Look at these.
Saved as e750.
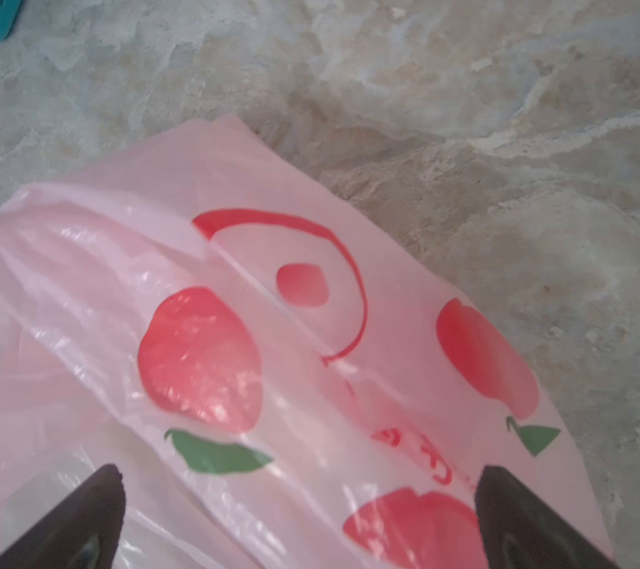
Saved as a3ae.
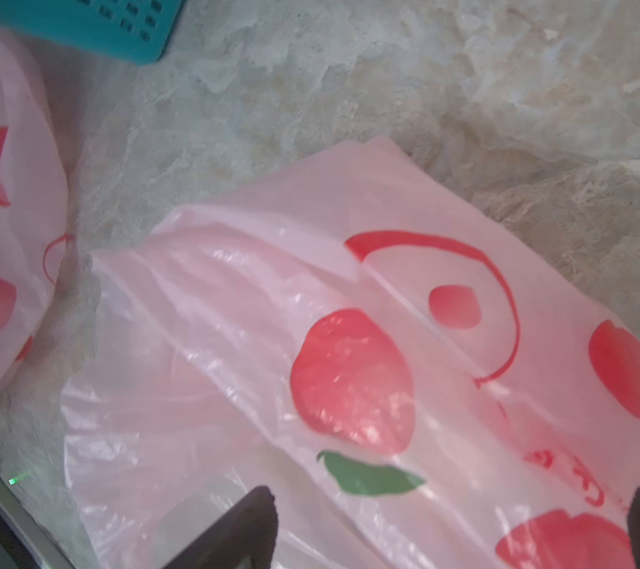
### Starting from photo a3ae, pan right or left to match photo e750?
right

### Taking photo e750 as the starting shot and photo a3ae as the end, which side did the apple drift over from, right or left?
left

